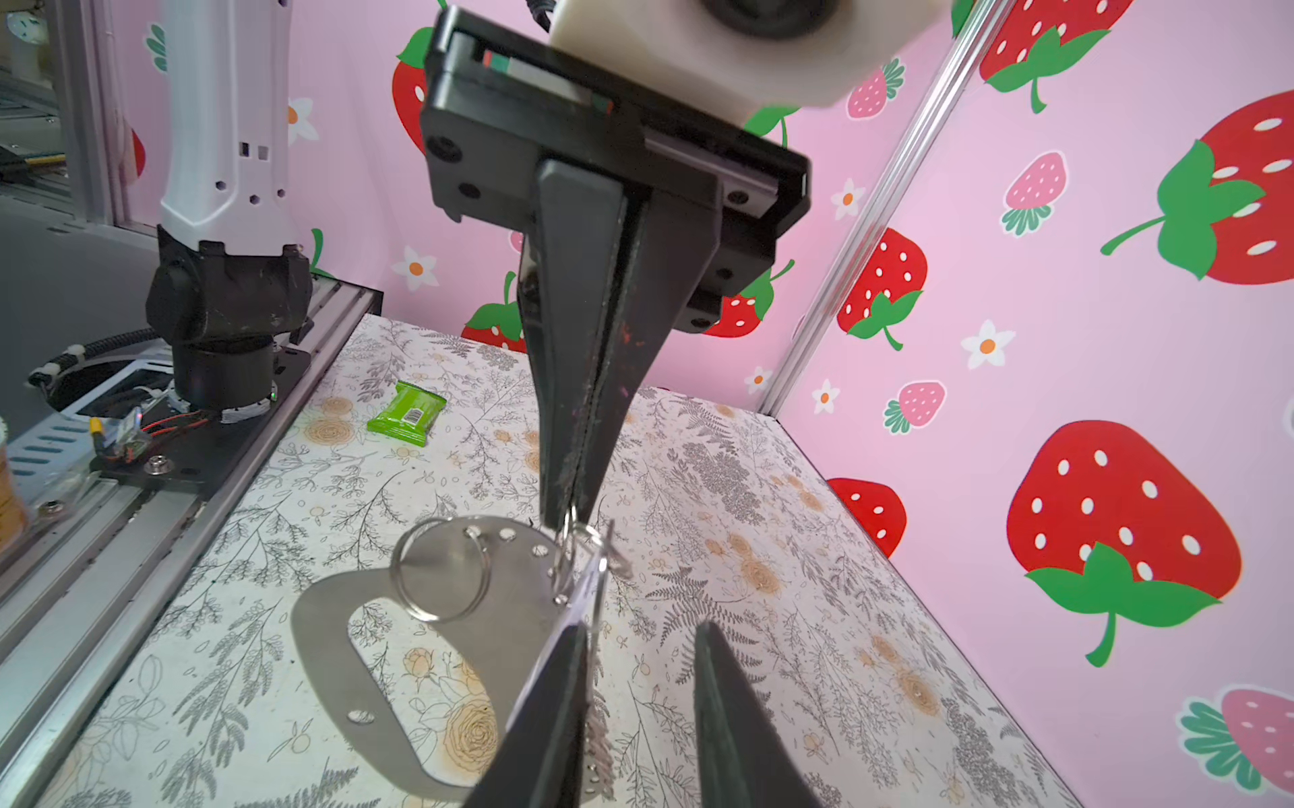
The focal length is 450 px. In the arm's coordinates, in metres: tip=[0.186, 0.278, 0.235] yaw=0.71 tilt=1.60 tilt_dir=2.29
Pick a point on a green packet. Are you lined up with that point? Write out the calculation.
Green packet: at (406, 419)
Where the gripper would land, going straight down: below the picture
Gap right in the picture ≈ -0.158 m
Gap up in the picture ≈ 0.340 m
Picture right, in the arm's axes = (cos(yaw), sin(yaw)) = (cos(0.71), sin(0.71)) = (0.758, 0.652)
Picture up, in the arm's axes = (-sin(yaw), cos(yaw)) = (-0.652, 0.758)
Move = gap right × picture right + gap up × picture up = -0.158 × (0.758, 0.652) + 0.340 × (-0.652, 0.758) = (-0.341, 0.155) m
Goal = tip + move = (0.186, 0.278) + (-0.341, 0.155) = (-0.155, 0.433) m
Distance to move = √((-0.341)² + 0.155²) = 0.375 m
Lined up (within 0.02 m)? 0.375 ≥ 0.02, so no
